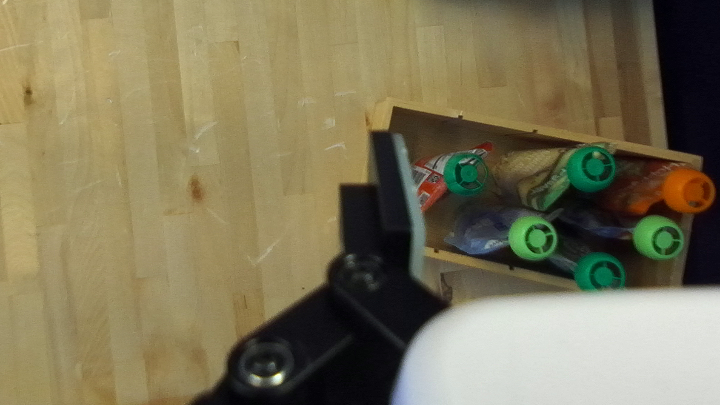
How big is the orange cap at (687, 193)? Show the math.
Physical span ≈ 3.2 cm
Edges: (681, 212), (695, 170)
Span in the image = sqrt((695 - 681)^2 + (212 - 170)^2) = 44 px
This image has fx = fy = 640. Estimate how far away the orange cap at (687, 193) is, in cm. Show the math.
Depth = focal length * physical span / span in the image = 640 * 3.2 / 44 = 46.5 cm
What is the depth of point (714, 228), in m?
0.757
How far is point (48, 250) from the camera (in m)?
0.578
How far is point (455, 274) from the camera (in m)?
0.610
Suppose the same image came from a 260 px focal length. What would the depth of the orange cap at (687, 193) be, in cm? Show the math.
Depth = focal length * physical span / span in the image = 260 * 3.2 / 44 = 18.9 cm
